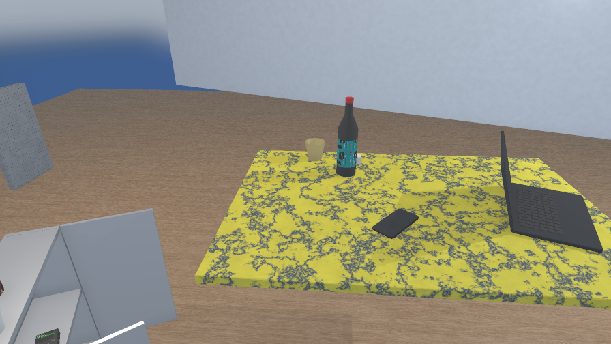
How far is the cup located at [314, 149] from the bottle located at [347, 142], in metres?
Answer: 0.20
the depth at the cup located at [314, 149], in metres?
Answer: 1.50
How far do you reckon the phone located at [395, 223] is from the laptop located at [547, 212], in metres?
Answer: 0.50
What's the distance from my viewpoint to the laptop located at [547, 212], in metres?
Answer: 1.15
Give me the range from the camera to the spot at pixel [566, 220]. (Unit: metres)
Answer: 1.12
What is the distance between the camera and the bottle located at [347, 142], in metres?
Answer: 1.34
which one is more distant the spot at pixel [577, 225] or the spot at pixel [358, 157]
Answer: spot at pixel [358, 157]
